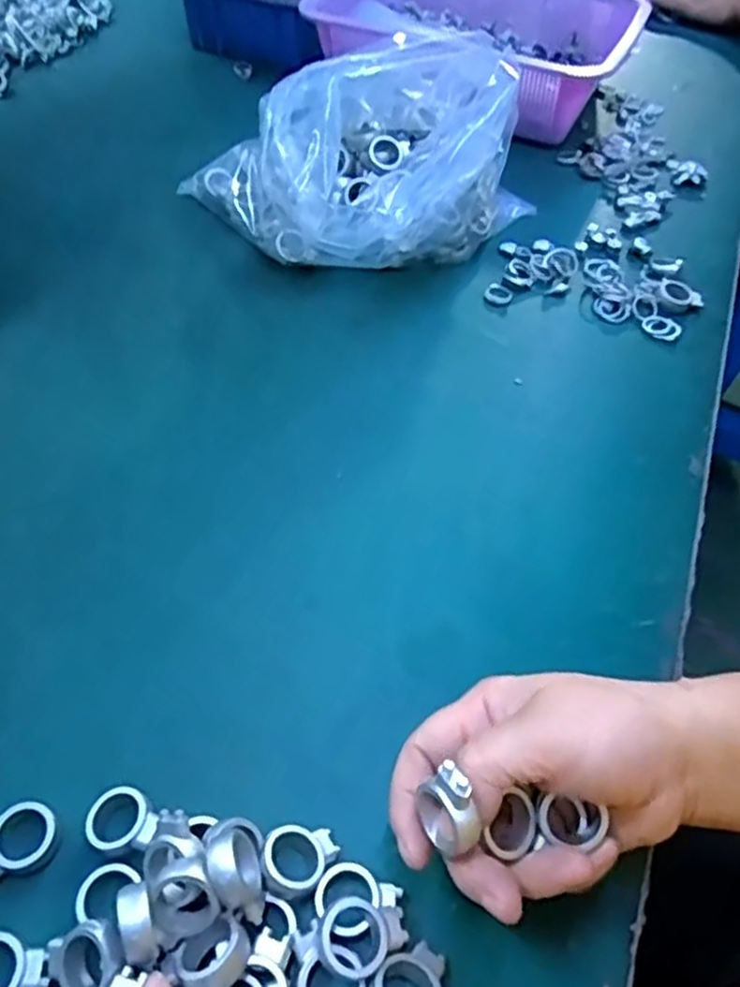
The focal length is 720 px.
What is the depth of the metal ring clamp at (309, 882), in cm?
29.0
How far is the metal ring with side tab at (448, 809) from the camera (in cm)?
25.4
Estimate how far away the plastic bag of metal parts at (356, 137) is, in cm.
56.6
